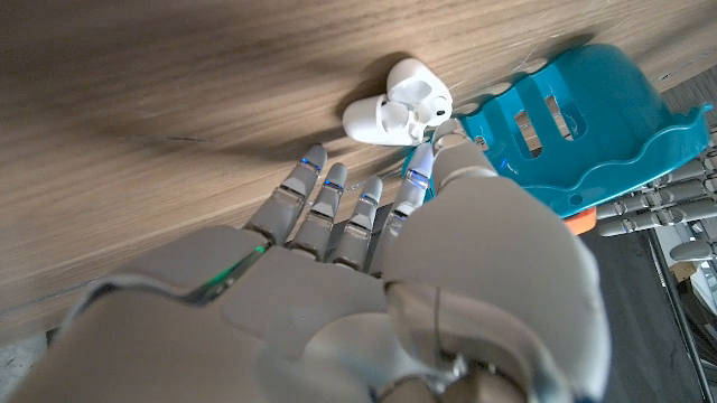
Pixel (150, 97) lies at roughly 9.3 cm from the camera.
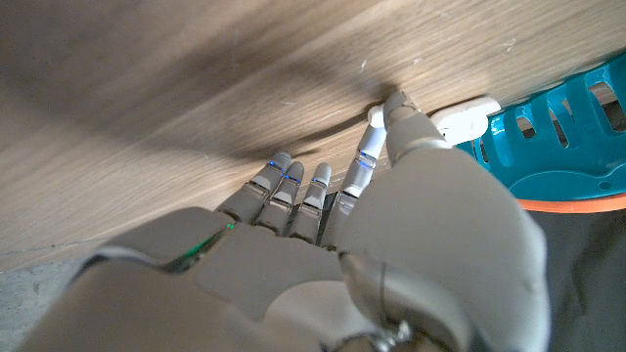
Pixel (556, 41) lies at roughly 12.6 cm from the camera.
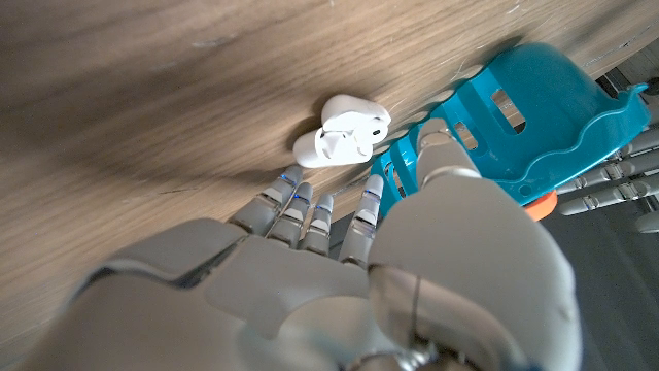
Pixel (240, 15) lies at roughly 5.4 cm from the camera.
